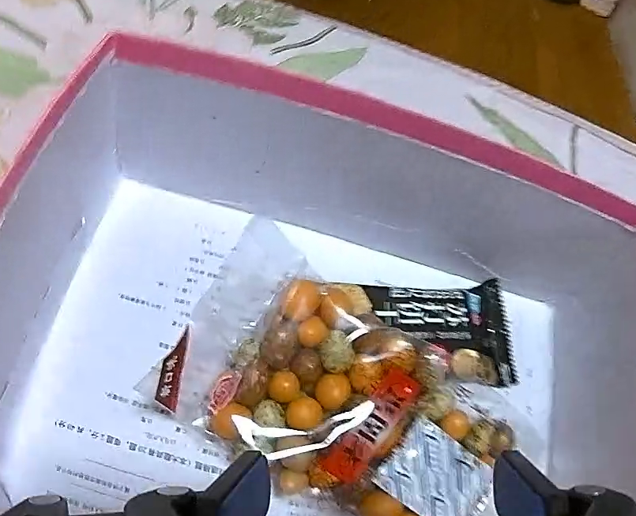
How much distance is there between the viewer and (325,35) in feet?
1.47

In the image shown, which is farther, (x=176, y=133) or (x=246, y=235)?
(x=246, y=235)

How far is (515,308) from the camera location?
1.120 ft

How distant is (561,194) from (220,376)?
185 mm

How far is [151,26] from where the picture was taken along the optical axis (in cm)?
40.3

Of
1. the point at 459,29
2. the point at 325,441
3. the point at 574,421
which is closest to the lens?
the point at 325,441

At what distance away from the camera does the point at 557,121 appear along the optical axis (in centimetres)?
46.6

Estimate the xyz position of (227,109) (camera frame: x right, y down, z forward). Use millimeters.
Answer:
(-44, -72, 275)

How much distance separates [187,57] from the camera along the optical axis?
0.26 meters

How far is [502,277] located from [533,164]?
9.2cm

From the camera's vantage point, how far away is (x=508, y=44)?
1.29 m

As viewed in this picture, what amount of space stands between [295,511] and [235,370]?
73 mm

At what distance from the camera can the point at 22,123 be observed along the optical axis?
33.5 centimetres

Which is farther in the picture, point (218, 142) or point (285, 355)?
point (218, 142)

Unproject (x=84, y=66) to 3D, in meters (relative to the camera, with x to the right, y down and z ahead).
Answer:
(-0.102, -0.084, 0.232)

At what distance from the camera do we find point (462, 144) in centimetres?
26.4

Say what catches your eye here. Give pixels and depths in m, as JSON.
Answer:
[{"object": "black snack packet", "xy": [438, 320], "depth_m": 0.315}, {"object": "pink-rimmed white box", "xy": [369, 111], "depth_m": 0.261}, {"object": "printed paper sheet", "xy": [132, 407], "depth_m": 0.267}]

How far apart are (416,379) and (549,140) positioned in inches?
10.70
